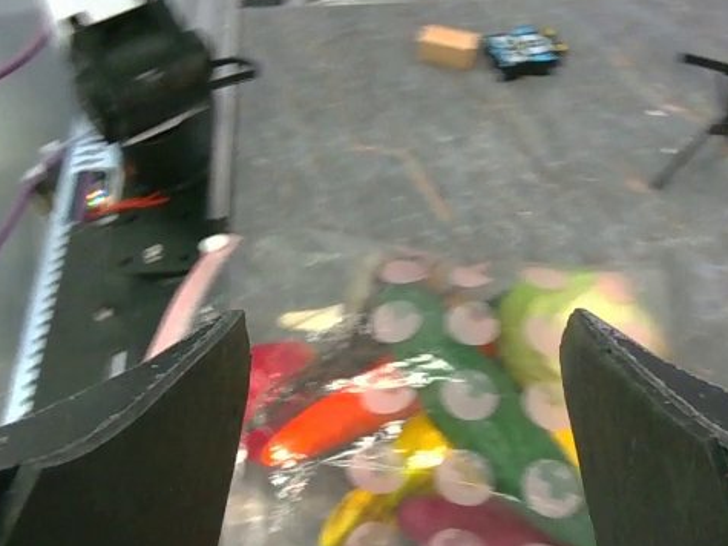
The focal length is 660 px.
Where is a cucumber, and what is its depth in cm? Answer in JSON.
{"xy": [462, 391], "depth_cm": 32.7}
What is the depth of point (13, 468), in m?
0.063
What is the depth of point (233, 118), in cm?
57.4
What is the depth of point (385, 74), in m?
0.620
